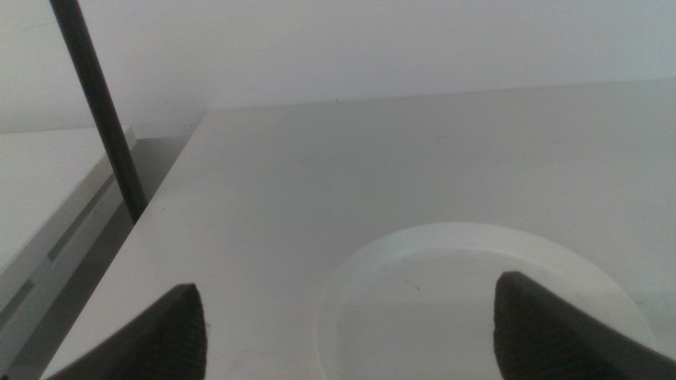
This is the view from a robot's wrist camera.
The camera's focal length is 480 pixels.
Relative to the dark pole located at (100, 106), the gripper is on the right.
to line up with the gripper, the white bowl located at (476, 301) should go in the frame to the left.
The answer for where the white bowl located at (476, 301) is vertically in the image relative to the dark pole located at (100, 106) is down.
